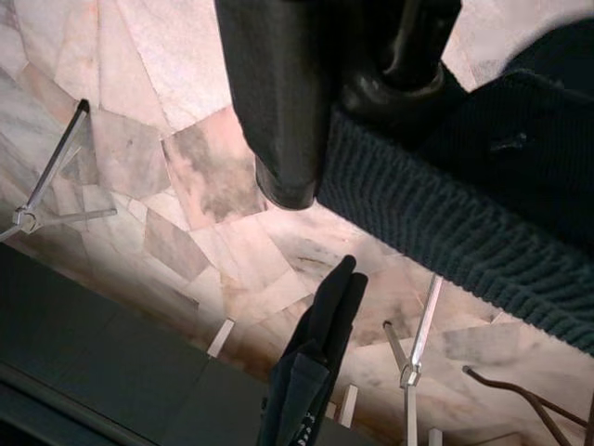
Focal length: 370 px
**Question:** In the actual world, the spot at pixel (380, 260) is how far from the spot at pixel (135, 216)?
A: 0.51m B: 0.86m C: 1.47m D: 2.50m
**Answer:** B: 0.86m

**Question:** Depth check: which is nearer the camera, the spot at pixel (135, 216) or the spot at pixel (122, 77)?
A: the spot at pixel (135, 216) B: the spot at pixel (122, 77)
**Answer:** B: the spot at pixel (122, 77)

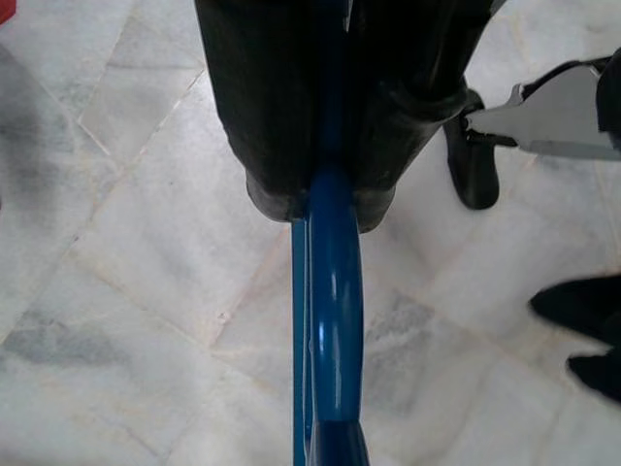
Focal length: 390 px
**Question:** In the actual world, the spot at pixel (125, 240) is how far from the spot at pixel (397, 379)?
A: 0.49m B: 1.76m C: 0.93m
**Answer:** A: 0.49m

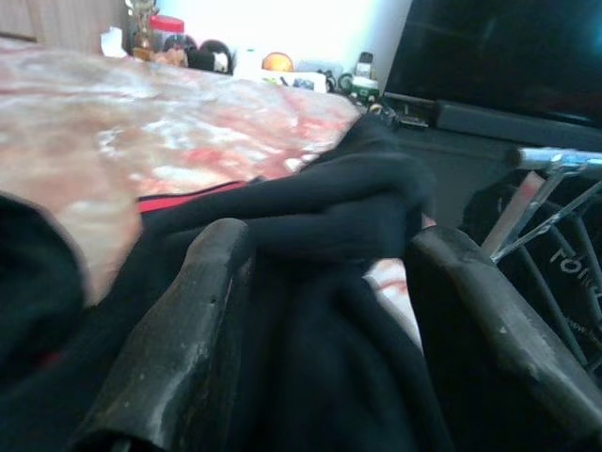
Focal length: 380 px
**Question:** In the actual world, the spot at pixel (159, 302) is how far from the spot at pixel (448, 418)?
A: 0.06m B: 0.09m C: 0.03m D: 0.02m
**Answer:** A: 0.06m

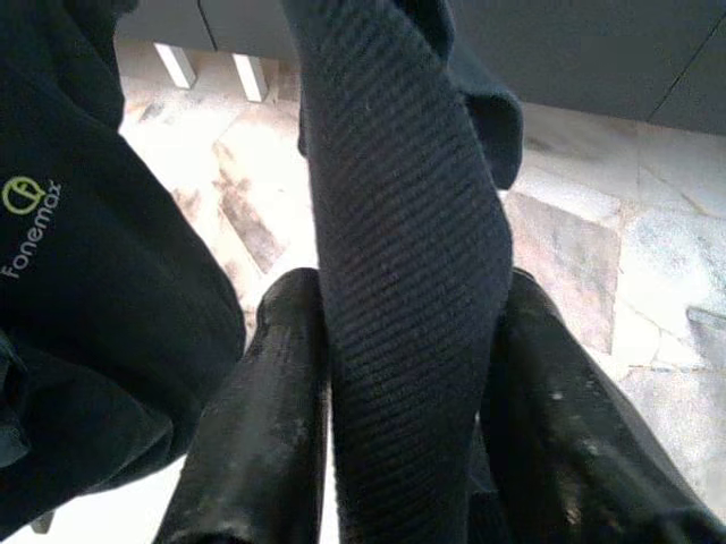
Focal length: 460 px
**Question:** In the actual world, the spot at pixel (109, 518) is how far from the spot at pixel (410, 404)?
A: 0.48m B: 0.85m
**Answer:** B: 0.85m

